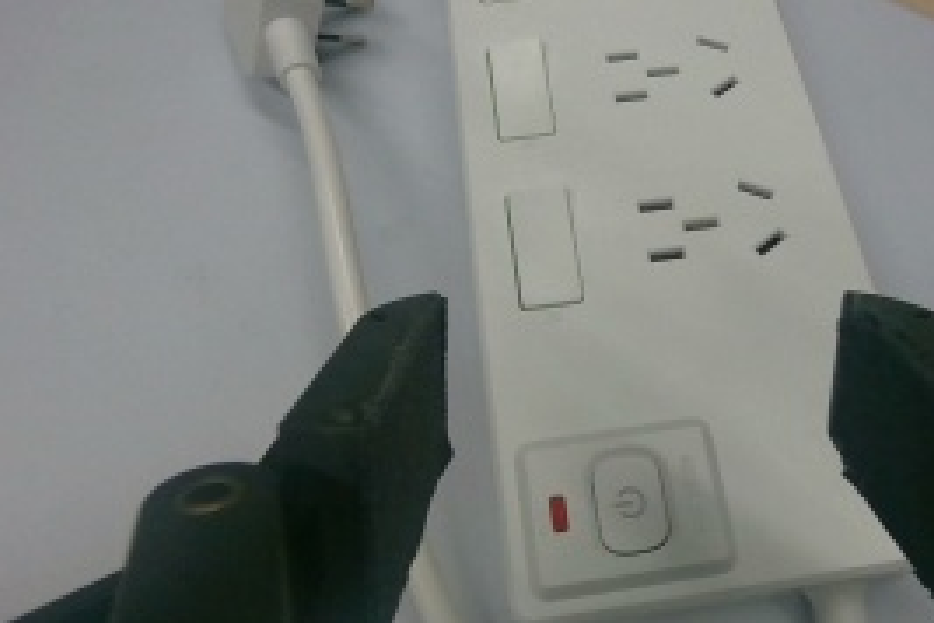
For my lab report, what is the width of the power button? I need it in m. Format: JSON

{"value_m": 0.013}

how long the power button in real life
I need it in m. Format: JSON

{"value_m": 0.018}

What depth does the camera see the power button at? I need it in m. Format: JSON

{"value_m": 0.144}

